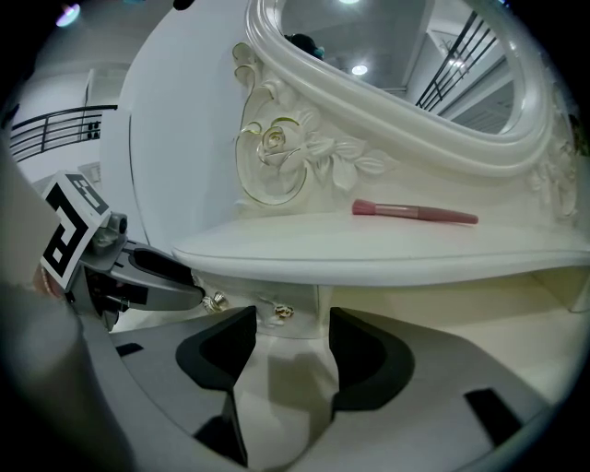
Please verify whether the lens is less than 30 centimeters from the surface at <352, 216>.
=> yep
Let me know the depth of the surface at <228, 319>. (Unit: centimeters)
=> 6.8 centimeters
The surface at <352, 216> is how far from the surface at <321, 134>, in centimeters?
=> 10.7 centimeters
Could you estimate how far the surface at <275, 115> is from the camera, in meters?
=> 0.153 meters
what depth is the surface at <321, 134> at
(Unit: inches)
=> 5.6 inches
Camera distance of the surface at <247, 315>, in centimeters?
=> 7.9 centimeters
